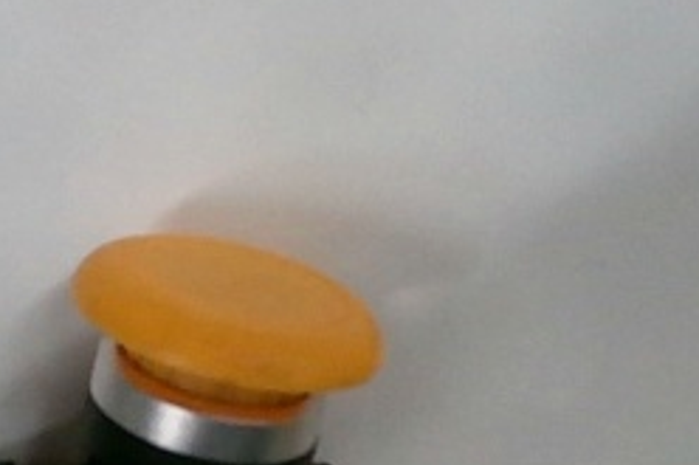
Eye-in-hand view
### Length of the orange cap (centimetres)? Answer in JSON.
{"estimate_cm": 3.8}

